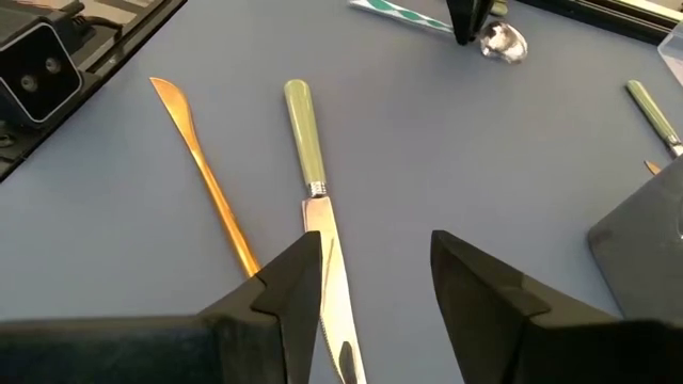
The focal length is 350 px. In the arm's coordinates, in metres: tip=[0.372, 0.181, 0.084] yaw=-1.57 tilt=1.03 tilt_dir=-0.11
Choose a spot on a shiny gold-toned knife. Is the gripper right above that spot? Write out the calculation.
Shiny gold-toned knife: pixel (174, 100)
Where the gripper would land: (328, 331)
Offset right in the picture ≈ -0.117 m
Offset up in the picture ≈ 0.151 m
Picture right, in the arm's axes = (cos(yaw), sin(yaw)) = (cos(-1.57), sin(-1.57)) = (0.001, -1.000)
Picture up, in the arm's axes = (-sin(yaw), cos(yaw)) = (1.000, 0.001)
Move = offset right × picture right + offset up × picture up = -0.117 × (0.001, -1.000) + 0.151 × (1.000, 0.001) = (0.151, 0.117) m
New position = tip + move = (0.372, 0.181) + (0.151, 0.117) = (0.523, 0.298) m
Distance to move = √(0.151² + 0.117²) = 0.191 m
Lined up (within 0.02 m)? 0.191 ≥ 0.02, so no
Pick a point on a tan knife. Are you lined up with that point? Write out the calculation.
Tan knife: pixel (318, 214)
Where the gripper would land: (328, 331)
Offset right in the picture ≈ -0.008 m
Offset up in the picture ≈ 0.068 m
Picture right, in the arm's axes = (cos(yaw), sin(yaw)) = (cos(-1.57), sin(-1.57)) = (0.001, -1.000)
Picture up, in the arm's axes = (-sin(yaw), cos(yaw)) = (1.000, 0.001)
Move = offset right × picture right + offset up × picture up = -0.008 × (0.001, -1.000) + 0.068 × (1.000, 0.001) = (0.068, 0.008) m
New position = tip + move = (0.372, 0.181) + (0.068, 0.008) = (0.440, 0.189) m
Distance to move = √(0.068² + 0.008²) = 0.068 m
Lined up (within 0.02 m)? 0.068 ≥ 0.02, so no
